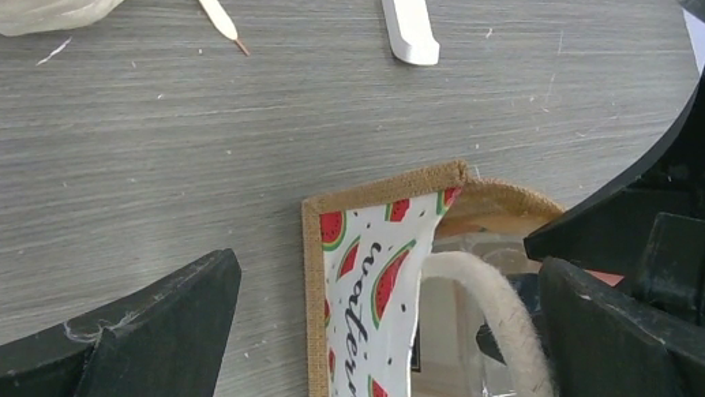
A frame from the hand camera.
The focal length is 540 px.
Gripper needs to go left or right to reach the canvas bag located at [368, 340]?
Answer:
left
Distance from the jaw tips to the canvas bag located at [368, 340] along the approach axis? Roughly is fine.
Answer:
about 4 centimetres
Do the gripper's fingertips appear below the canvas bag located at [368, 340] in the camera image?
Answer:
no
